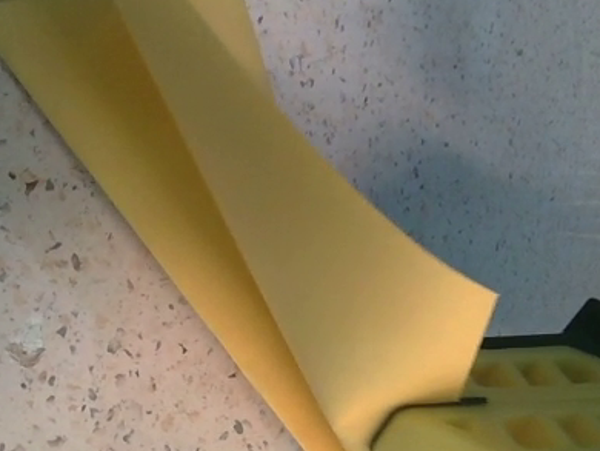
- what is distance of the paper at 240,208 to the camera
(in cm) Tell me briefly.
- Around 10.9 centimeters.
- Which is the far one, point 225,20 or point 126,97? Answer in a sentence.
- That's point 225,20.
- Give me the depth of point 534,274. (in cm) Tell me briefly.
- Depth: 36.9 centimeters.
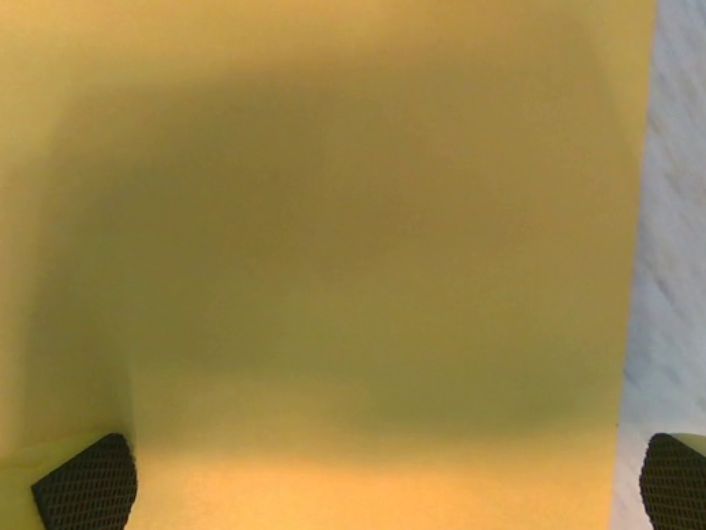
- what is distance of the sheet at 322,243 to the camera
(in cm) Tell me briefly.
- Around 9.8 centimeters.
- Give me the depth of point 277,40. (in cm) Tell me briefly.
- Depth: 9.2 centimeters.
